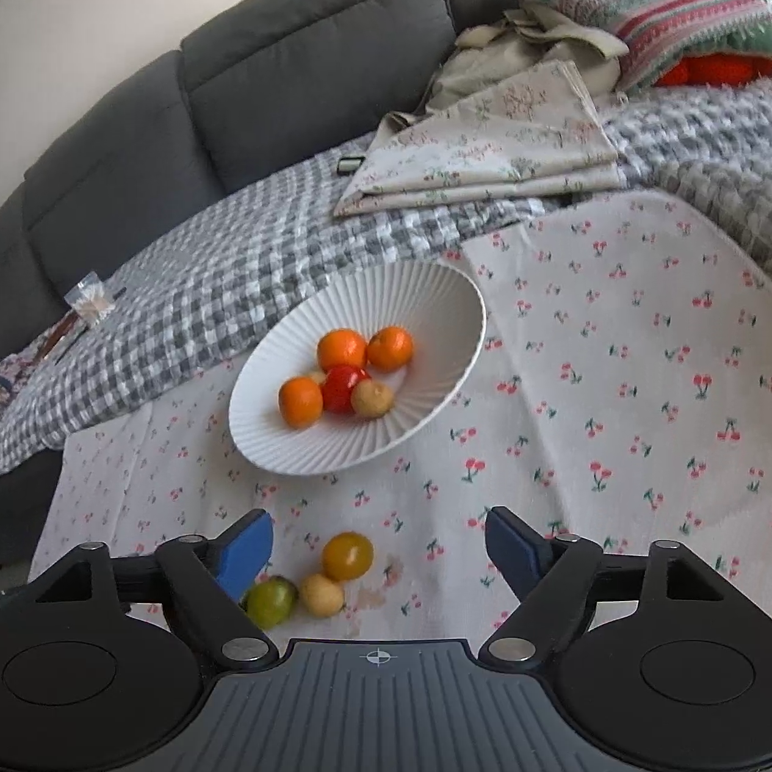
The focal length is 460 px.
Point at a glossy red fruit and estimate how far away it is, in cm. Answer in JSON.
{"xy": [340, 382], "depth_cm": 32.8}
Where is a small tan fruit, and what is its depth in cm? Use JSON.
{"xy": [373, 399], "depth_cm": 30.5}
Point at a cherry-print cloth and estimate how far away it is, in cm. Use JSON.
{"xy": [645, 393], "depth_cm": 24.5}
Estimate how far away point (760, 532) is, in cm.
16.1
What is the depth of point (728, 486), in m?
0.185
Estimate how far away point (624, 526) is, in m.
0.206
